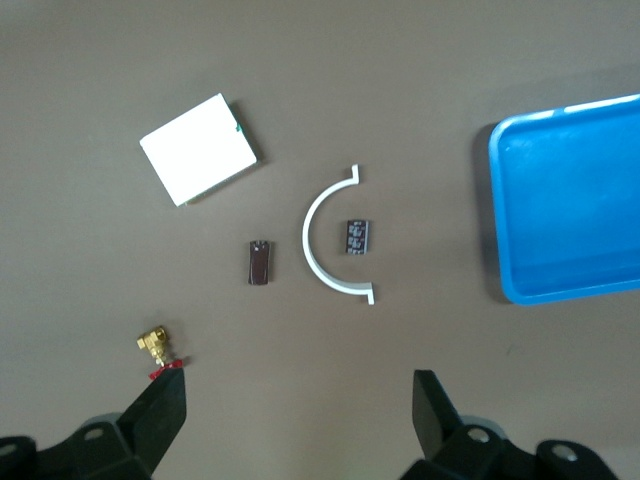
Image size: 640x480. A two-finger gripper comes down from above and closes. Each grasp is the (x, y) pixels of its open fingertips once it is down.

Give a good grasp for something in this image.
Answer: [[339, 234], [372, 235]]

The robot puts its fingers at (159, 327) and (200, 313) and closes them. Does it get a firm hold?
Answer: No

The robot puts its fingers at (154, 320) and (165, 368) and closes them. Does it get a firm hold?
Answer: Yes

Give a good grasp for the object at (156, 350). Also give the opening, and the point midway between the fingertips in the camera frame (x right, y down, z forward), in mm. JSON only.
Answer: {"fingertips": [[135, 351], [178, 331]], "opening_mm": 78, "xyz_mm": [-260, 152, 602]}

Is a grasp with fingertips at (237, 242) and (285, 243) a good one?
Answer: Yes

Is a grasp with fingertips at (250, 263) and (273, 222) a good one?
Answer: No

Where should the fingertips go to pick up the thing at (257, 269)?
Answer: [[245, 259], [276, 261]]

